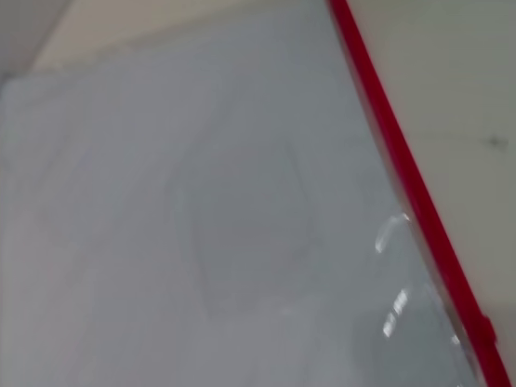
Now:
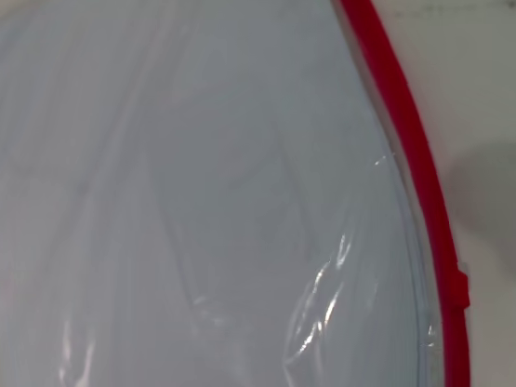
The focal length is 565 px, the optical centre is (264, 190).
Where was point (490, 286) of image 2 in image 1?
[454, 351]
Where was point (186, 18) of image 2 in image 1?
[221, 96]
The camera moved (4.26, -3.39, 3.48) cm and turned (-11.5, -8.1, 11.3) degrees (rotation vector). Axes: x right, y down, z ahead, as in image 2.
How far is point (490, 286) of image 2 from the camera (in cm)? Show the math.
Same point in image 1: (454, 351)
Lens distortion: small
With the camera's turn undone = (454, 351) rotated by (11.5, 8.1, -11.3) degrees = (559, 191)
Parallax in y = 191 - 286 = -95 px
Pixels from centre = 191 - 190 = 1 px
Depth = (focal length * move down - pixels from centre * move ahead) / parallax = (565 * (-3.39) - 1 * 3.48) / (-95) = (-1915.35 - 3.48) / (-95) = -1918.83 / (-95) = 20.2 cm
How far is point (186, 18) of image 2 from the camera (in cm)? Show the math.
Same point in image 1: (221, 96)
Lens distortion: small
With the camera's turn undone = (221, 96) rotated by (11.5, 8.1, -11.3) degrees = (270, -22)
Parallax in x = 270 - 186 = 84 px
Pixels from centre = 270 - 264 = 6 px
Depth = (focal length * move right - pixels from centre * move ahead) / parallax = (565 * 4.26 - 6 * 3.48) / 84 = (2406.9 - 20.88) / 84 = 2386.02 / 84 = 28.4 cm
